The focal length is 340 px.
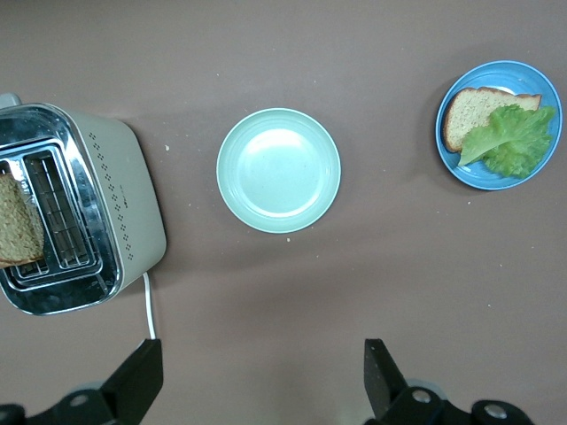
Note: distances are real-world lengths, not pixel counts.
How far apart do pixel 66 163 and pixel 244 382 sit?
476 millimetres

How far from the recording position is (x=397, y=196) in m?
0.579

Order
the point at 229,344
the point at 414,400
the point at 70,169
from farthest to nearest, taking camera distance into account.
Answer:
the point at 229,344 > the point at 70,169 > the point at 414,400

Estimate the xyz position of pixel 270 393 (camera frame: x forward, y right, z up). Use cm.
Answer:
(64.0, -2.9, -33.2)

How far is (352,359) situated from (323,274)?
172 mm

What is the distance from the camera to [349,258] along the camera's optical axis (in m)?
0.597

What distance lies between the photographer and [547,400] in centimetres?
63.9

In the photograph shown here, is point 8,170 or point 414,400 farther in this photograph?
point 8,170

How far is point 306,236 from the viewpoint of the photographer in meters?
0.591

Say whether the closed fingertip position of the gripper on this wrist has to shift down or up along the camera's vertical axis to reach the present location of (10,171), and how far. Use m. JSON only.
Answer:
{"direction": "up", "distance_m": 0.115}

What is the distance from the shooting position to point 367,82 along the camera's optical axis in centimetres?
55.0

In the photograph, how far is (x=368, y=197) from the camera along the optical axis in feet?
1.901

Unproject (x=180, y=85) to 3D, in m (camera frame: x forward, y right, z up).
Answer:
(0.551, -0.171, 0.211)

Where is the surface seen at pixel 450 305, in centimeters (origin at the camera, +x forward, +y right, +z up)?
(60.9, 29.3, -15.9)

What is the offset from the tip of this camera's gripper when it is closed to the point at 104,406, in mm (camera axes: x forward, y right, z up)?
(-63, -44, 6)

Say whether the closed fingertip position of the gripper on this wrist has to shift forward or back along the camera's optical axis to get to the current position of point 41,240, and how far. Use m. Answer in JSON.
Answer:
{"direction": "forward", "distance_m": 0.244}

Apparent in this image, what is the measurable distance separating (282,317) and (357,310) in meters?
0.135

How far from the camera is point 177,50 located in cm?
54.2

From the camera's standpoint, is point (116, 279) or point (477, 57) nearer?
point (116, 279)

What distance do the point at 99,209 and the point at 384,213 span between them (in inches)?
16.86

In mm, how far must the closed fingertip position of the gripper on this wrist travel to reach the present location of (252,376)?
528

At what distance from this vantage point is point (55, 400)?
64.3cm

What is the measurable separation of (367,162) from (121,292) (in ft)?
1.588

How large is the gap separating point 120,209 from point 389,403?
418 millimetres

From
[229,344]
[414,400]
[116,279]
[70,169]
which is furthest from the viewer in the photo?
[229,344]

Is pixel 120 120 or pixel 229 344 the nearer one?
pixel 120 120

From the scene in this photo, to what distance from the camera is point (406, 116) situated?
55.8 cm
